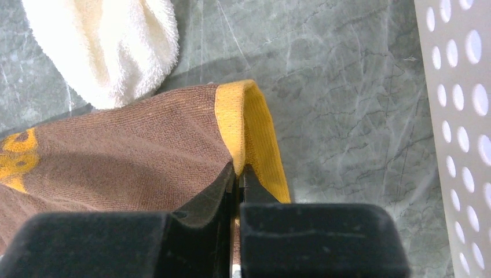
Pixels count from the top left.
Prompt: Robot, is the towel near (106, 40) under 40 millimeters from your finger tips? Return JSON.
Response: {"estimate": false}

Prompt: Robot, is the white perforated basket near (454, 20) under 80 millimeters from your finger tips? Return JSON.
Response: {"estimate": false}

